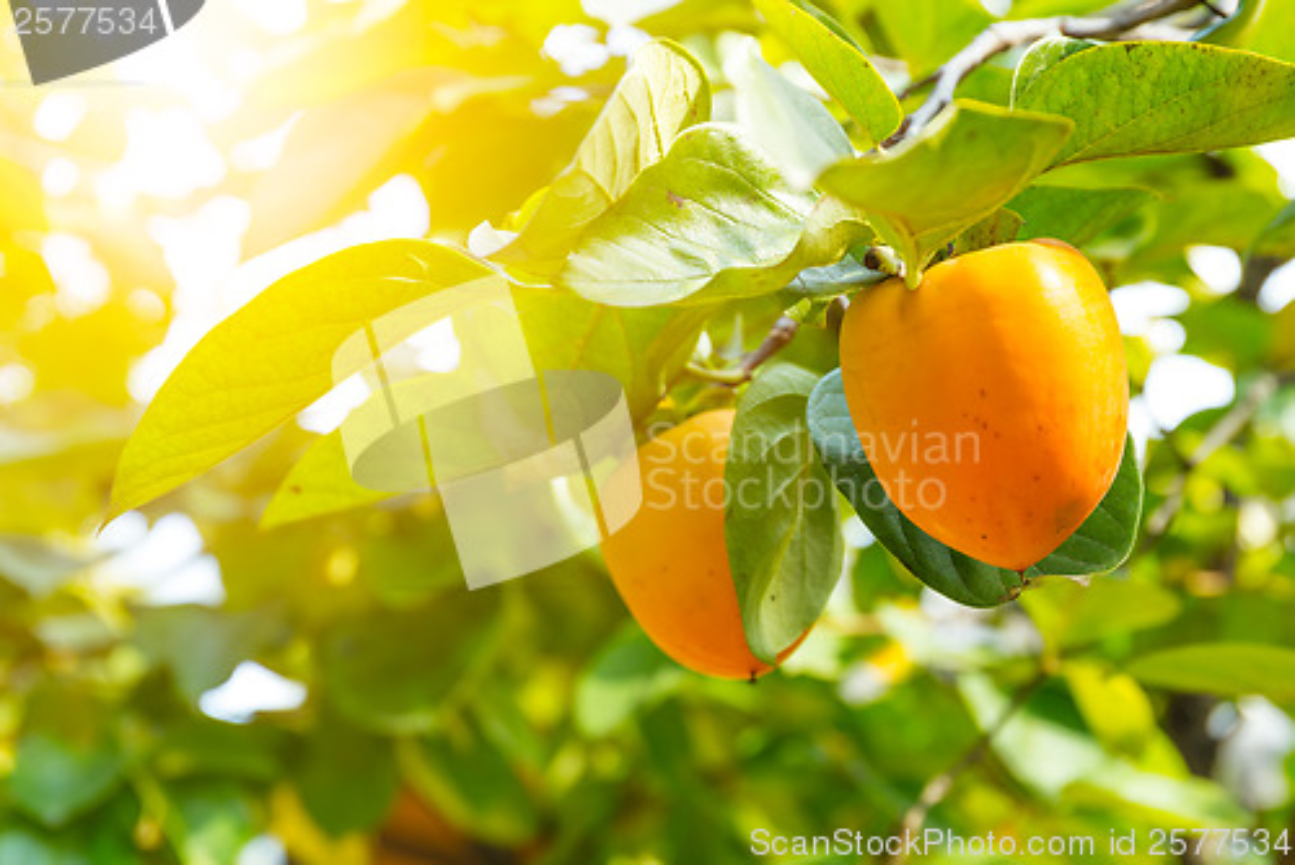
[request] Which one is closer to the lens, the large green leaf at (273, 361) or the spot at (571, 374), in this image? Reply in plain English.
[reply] Going with the large green leaf at (273, 361).
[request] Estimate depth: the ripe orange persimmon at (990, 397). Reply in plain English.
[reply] The ripe orange persimmon at (990, 397) sits about 39.7 centimeters away.
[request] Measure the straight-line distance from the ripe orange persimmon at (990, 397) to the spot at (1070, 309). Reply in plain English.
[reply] My estimate is 2.8 centimeters.
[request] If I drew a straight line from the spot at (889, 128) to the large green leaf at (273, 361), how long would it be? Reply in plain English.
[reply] Around 15.6 centimeters, point to point.
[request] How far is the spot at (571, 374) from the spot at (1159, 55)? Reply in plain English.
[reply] Roughly 17.1 centimeters.
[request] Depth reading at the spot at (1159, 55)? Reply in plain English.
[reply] Depth: 39.4 centimeters.
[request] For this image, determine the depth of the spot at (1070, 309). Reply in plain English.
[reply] Approximately 40.2 centimeters.
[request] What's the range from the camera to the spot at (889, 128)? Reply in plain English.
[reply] About 43.1 centimeters.
